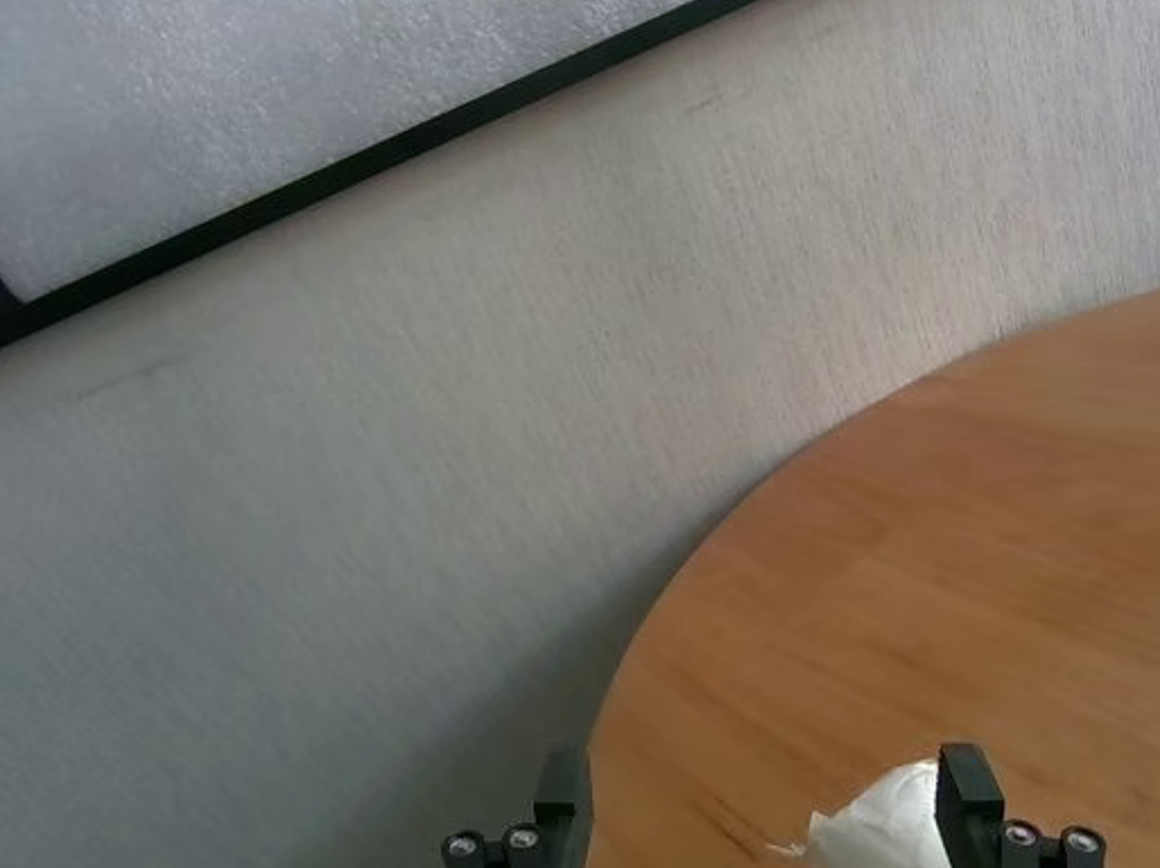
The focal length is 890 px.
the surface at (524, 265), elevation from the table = 17.1 centimeters
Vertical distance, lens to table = 25.4 centimeters
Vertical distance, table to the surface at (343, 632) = 3.7 centimeters
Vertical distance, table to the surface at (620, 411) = 7.4 centimeters
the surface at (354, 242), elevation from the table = 21.6 centimeters
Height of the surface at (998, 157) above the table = 10.5 centimeters
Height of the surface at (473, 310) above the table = 16.2 centimeters
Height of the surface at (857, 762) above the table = 0.0 centimeters
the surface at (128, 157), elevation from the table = 28.5 centimeters
